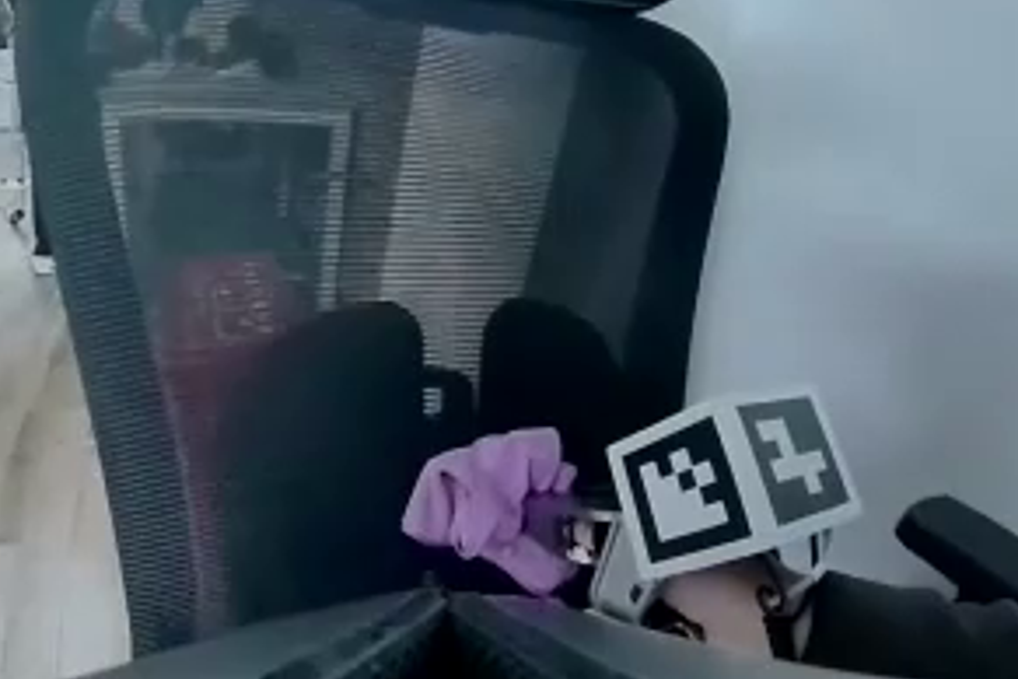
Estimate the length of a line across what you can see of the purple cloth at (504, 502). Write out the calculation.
Actual size ≈ 10.0 cm
Edge pixels: (480, 557), (539, 427)
Size in pixels = √((539 − 480)² + (557 − 427)²) = 143 px
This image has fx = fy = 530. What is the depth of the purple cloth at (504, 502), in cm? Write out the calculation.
Distance from the camera = focal length × actual size / size in pixels = 530 × 10.0 / 143 = 37.1 cm
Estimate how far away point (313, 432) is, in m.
0.33
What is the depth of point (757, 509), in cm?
18.2
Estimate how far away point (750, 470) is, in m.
0.19
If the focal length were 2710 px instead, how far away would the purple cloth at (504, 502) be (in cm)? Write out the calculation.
Distance from the camera = focal length × actual size / size in pixels = 2710 × 10.0 / 143 = 189.5 cm
